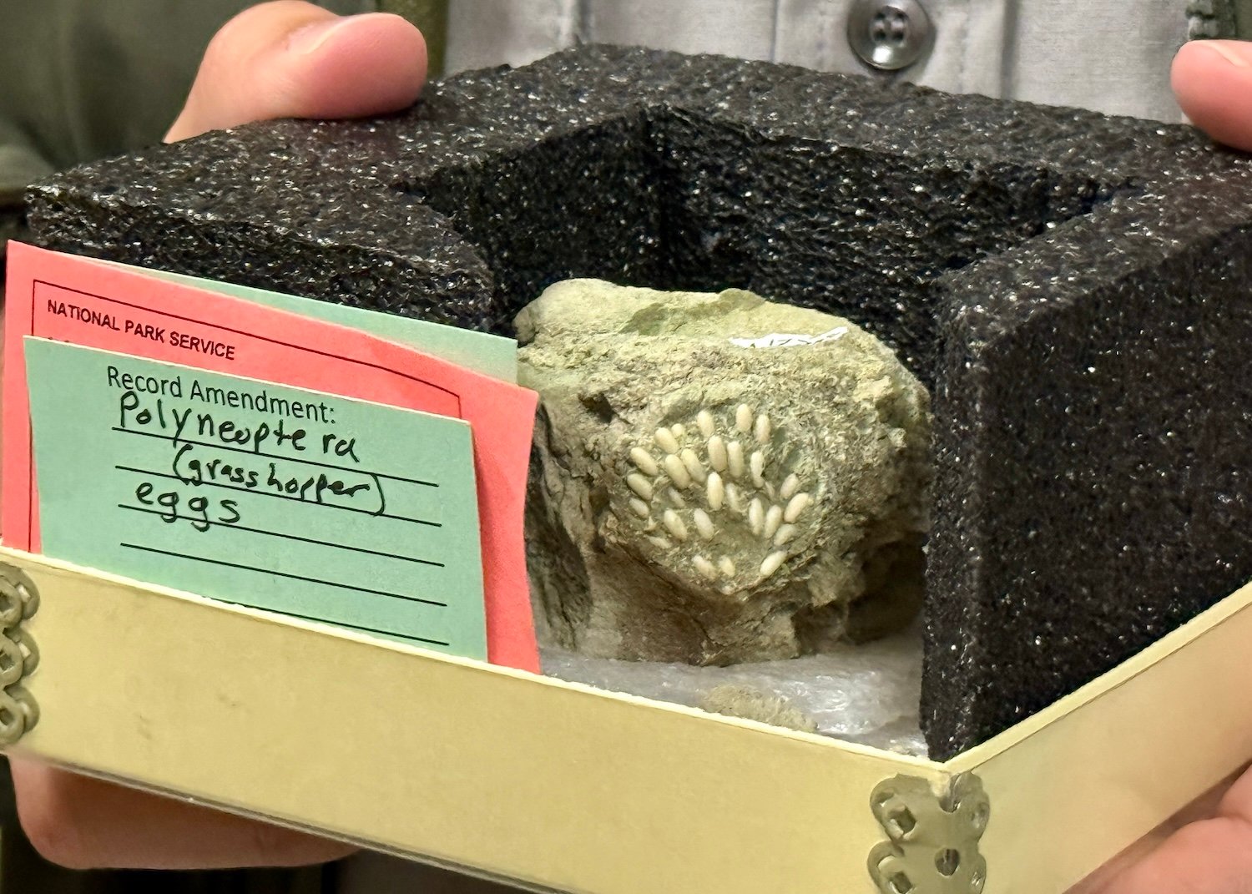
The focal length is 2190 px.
The green index card located at (258, 496) is how far from the gray fossil rock located at (716, 475)?
Answer:
About 6.9 cm, straight-line.
For this image, determine the depth of the gray fossil rock located at (716, 475).
Answer:
It's roughly 33.1 cm from the lens.
Find the depth of the brass corner bracket located at (929, 836).
Answer:
Its depth is about 28.8 cm.
Camera distance of the green index card located at (258, 496)?
Answer:
Estimated at 32.3 cm.
Could you estimate how far the surface at (33, 731) is from the camera?
Answer:
Looks like 34.4 cm.
the depth at the surface at (340, 556)?
Answer:
It's roughly 32.0 cm from the lens.
Which of these two is further from the camera: the surface at (750, 265), the surface at (474, 523)?
Answer:
The surface at (750, 265) lies farther out.
